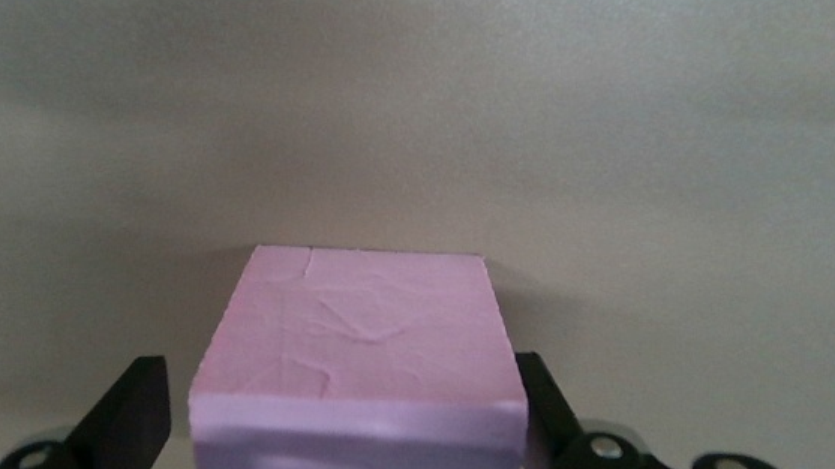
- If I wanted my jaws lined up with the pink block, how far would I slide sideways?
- Approximately 0.6 cm to the right.
